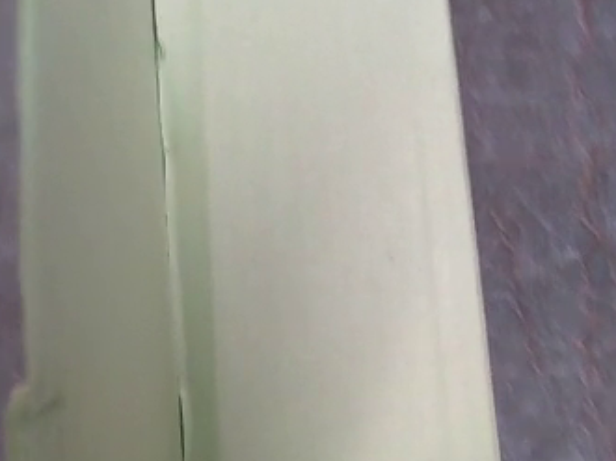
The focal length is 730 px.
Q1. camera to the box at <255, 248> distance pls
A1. Approx. 0.080 metres

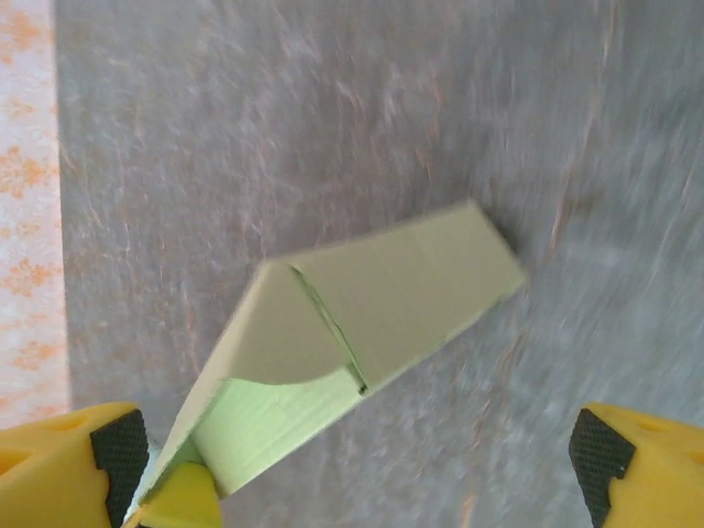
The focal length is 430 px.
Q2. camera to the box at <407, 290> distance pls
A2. Approx. 0.134 metres

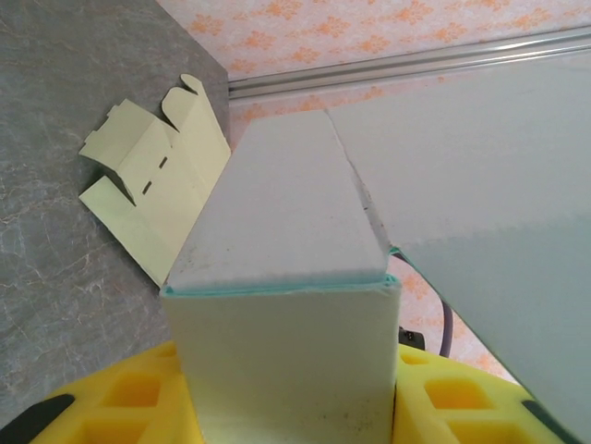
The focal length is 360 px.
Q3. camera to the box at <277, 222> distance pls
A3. Approx. 0.071 metres

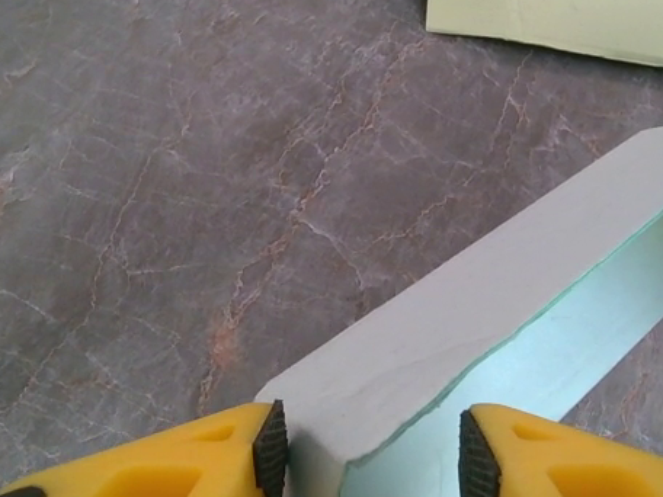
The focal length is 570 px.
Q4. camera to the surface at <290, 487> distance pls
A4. Approx. 0.096 metres

